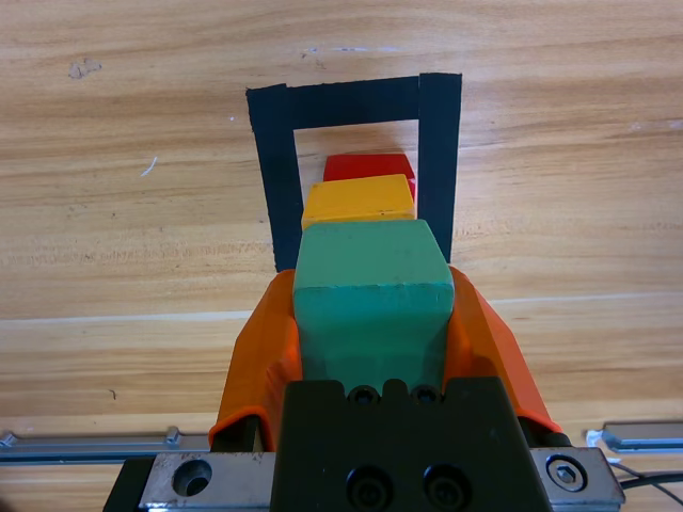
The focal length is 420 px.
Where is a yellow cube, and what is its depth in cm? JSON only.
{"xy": [358, 200], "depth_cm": 15.5}
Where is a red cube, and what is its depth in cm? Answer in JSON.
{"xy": [368, 165], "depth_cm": 20.6}
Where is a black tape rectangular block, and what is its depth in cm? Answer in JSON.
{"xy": [440, 139], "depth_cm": 21.0}
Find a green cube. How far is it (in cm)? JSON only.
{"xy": [370, 293], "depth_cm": 11.1}
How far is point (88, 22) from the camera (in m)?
0.189
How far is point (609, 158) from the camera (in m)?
0.212
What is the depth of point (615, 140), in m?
0.207
